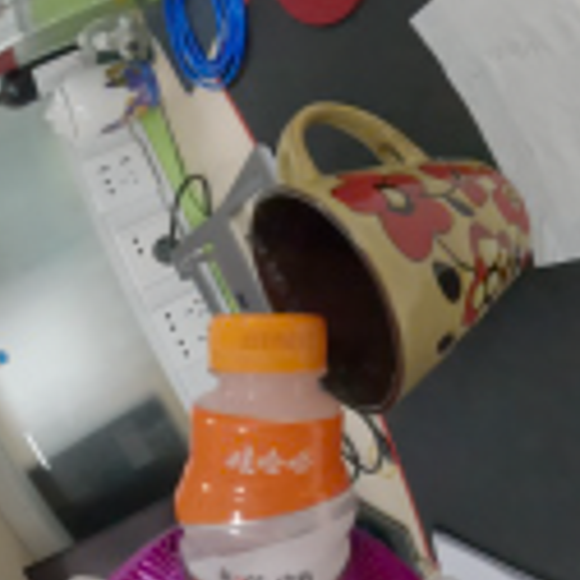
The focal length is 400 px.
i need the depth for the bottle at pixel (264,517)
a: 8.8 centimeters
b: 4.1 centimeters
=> a
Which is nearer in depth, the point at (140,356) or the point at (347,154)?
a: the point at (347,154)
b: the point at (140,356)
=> a
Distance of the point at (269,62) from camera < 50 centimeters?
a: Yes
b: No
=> a
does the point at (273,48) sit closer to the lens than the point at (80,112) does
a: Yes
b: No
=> a
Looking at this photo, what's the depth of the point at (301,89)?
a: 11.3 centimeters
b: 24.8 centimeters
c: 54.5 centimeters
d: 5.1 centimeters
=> b
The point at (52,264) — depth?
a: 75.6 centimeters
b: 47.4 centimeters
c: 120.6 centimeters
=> b
